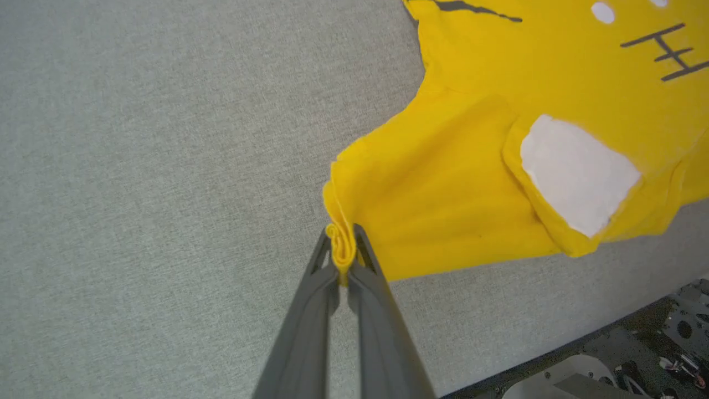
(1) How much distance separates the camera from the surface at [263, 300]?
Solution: Around 16.0cm
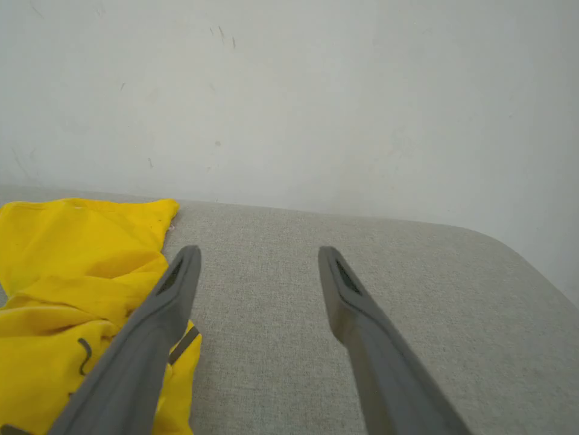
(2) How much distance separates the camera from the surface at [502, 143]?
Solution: Around 50.1cm
